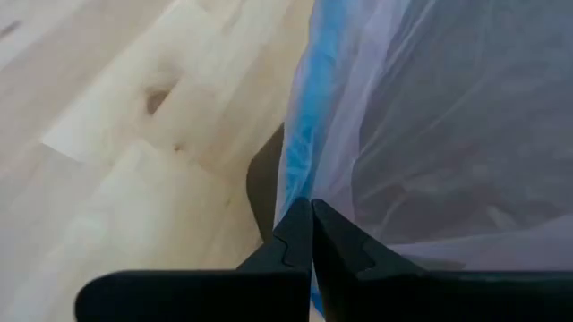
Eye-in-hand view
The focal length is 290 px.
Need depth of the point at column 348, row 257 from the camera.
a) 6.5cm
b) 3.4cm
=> a
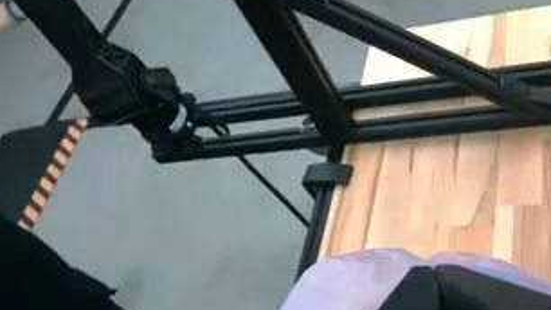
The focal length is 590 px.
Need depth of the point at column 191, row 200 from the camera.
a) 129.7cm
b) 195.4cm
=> b
